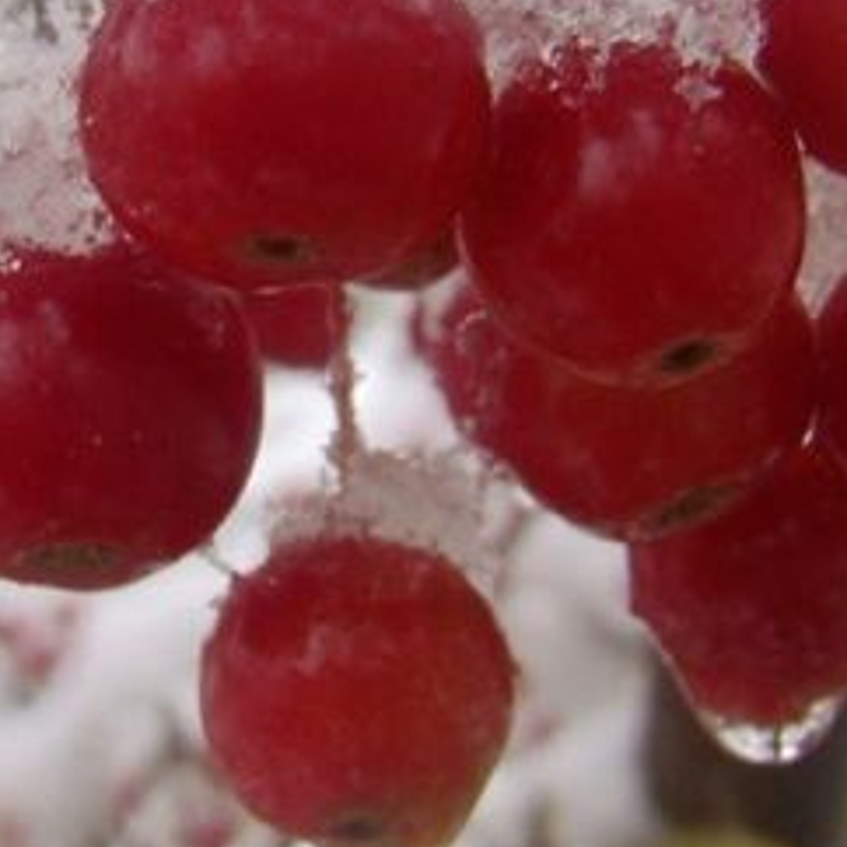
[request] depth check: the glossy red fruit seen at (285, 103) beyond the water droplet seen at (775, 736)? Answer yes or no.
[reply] no
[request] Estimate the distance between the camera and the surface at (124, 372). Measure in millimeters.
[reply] 103 mm
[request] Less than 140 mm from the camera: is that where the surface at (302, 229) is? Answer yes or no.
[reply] yes
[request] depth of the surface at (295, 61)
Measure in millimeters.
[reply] 95 mm
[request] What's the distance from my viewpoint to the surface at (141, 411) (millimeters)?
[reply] 103 mm
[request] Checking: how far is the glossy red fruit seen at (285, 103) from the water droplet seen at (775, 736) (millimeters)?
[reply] 39 mm
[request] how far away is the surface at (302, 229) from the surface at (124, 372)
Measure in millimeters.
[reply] 10 mm
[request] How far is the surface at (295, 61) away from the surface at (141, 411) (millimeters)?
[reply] 14 mm
